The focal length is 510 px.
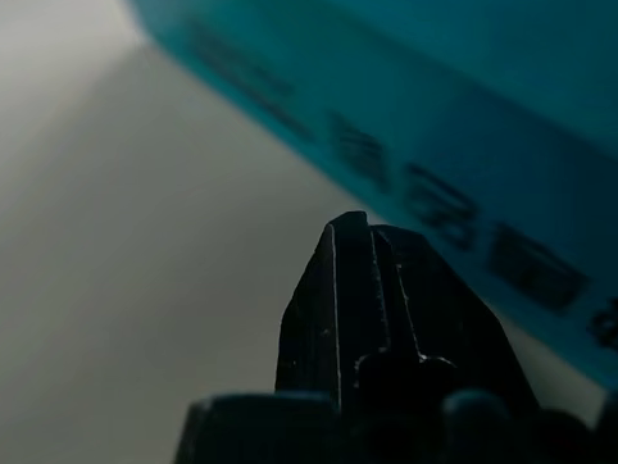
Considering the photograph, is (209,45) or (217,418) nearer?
(217,418)

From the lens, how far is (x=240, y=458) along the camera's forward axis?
56mm

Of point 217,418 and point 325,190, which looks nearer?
point 217,418

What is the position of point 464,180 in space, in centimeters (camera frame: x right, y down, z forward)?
(2.6, -0.9, 8.2)

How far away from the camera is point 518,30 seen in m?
0.069

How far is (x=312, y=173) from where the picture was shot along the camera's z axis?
0.124 metres

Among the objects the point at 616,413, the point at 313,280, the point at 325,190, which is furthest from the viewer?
the point at 325,190

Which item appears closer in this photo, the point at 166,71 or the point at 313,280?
the point at 313,280

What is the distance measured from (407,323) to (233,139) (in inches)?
3.26

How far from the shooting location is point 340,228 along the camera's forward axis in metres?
0.090

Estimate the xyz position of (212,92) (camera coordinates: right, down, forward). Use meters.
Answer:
(-0.028, -0.041, 0.147)

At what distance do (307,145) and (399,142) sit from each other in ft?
0.125

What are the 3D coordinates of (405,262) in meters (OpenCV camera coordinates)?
(0.016, 0.005, 0.081)

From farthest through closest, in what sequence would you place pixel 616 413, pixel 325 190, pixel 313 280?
pixel 325 190, pixel 313 280, pixel 616 413

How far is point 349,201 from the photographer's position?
0.382 feet

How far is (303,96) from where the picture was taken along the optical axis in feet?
0.355

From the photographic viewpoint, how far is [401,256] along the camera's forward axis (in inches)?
3.25

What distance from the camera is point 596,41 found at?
62mm

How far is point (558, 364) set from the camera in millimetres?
94

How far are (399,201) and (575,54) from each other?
45 mm

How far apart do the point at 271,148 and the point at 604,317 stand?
0.085 m

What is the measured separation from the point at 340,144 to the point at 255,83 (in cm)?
3.1

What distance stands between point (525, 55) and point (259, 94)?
0.234ft
